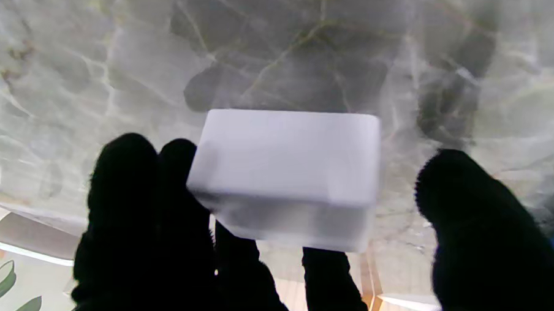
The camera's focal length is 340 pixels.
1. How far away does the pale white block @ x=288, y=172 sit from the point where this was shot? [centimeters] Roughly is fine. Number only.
9
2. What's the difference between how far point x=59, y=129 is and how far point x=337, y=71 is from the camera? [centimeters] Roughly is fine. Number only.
7
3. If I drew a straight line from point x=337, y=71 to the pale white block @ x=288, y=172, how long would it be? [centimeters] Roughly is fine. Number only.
3
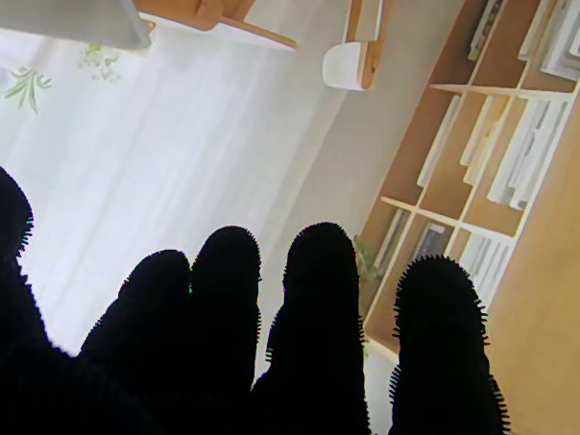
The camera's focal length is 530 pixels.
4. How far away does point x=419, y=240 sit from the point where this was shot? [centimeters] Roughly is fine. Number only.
47
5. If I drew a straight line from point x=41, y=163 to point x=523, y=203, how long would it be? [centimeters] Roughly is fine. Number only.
49
